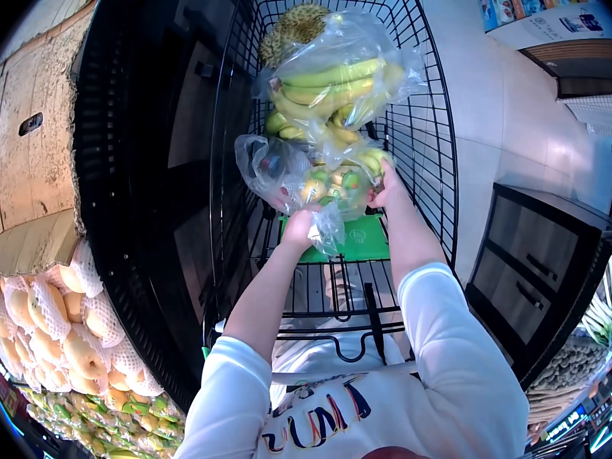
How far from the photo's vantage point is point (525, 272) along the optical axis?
865 millimetres

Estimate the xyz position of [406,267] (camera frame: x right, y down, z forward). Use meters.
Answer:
(0.162, 0.061, 0.351)

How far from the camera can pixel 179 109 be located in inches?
15.86

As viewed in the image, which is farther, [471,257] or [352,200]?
[471,257]

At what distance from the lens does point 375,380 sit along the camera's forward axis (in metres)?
0.271

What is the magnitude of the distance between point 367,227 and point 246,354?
1.423ft

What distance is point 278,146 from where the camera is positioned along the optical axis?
59.6 cm

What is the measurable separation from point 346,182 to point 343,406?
498 mm

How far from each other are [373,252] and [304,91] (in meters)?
0.407

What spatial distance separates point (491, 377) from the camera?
0.134 meters

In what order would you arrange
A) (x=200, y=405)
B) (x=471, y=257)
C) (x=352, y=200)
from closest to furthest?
(x=200, y=405) → (x=352, y=200) → (x=471, y=257)

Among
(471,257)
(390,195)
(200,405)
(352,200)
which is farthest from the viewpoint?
(471,257)

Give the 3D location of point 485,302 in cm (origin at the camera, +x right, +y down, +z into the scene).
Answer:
(122.1, 50.4, 120.6)

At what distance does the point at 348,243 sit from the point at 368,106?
0.344 meters

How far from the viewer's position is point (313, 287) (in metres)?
0.882

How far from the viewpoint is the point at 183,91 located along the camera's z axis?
386 mm

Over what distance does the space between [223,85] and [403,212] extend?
1.952 feet

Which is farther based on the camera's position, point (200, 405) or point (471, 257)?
point (471, 257)

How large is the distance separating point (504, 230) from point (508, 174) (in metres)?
0.469

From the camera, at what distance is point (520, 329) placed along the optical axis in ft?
2.675

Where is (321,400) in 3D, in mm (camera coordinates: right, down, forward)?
(18, 232, 258)

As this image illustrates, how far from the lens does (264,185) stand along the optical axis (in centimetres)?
50.5
